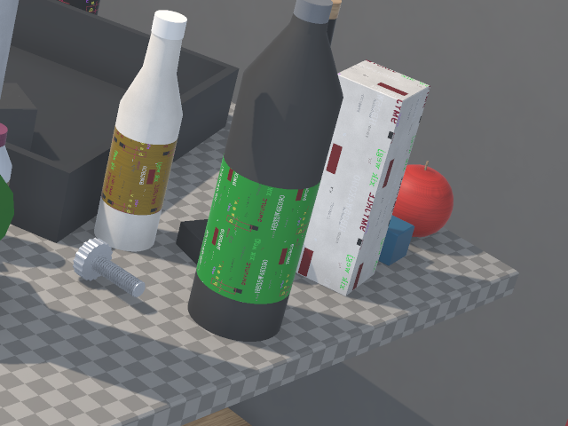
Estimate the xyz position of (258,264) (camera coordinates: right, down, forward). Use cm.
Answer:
(-2.2, 4.4, 128.3)

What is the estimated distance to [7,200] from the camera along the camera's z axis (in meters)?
1.20

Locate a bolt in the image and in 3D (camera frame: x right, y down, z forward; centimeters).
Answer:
(100,264), at (-16.6, 4.7, 133.4)

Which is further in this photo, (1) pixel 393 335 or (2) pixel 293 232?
(1) pixel 393 335

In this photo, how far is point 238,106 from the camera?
1252 mm

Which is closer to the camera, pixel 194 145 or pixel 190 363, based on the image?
pixel 190 363

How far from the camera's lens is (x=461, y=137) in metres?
1.97

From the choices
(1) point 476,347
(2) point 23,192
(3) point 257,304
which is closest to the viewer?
(3) point 257,304

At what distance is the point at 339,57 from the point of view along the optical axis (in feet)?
6.83

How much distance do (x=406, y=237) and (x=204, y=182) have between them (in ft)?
0.76

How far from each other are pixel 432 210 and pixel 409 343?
57.1cm

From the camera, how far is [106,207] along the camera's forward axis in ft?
4.62

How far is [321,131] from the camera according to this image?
4.070ft

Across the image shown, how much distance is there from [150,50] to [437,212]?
1.252 feet

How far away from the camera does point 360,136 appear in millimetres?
1379

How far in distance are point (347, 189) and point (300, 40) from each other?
0.22 m

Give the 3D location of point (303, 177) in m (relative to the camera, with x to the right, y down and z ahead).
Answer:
(0.016, -0.030, 1.254)

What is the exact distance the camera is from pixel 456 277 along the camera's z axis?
1533 millimetres

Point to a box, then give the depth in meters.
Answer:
[361, 175], 1.391 meters
